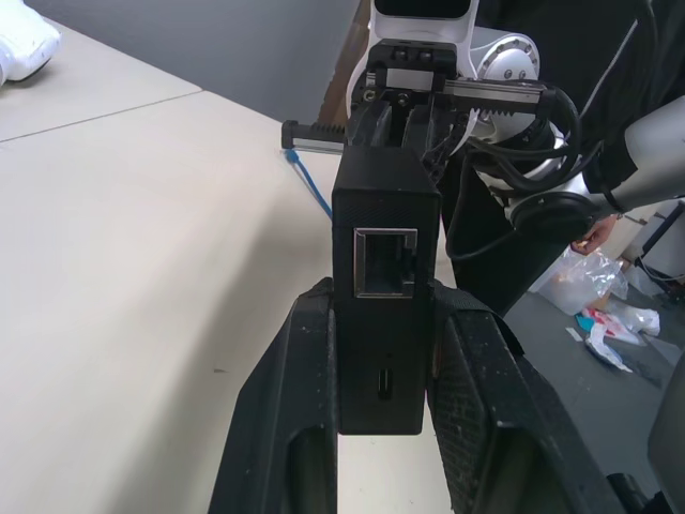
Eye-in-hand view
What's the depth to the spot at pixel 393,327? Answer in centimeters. Approx. 8.3 centimeters.
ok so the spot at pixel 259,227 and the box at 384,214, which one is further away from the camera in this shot The spot at pixel 259,227.
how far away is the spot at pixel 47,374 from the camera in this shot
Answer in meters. Approx. 0.183 meters.
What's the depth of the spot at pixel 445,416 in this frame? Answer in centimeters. Approx. 7.4 centimeters.
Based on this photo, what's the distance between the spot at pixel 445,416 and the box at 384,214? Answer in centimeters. Approx. 3.8 centimeters.
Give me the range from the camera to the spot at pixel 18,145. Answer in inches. Approx. 12.2 inches.
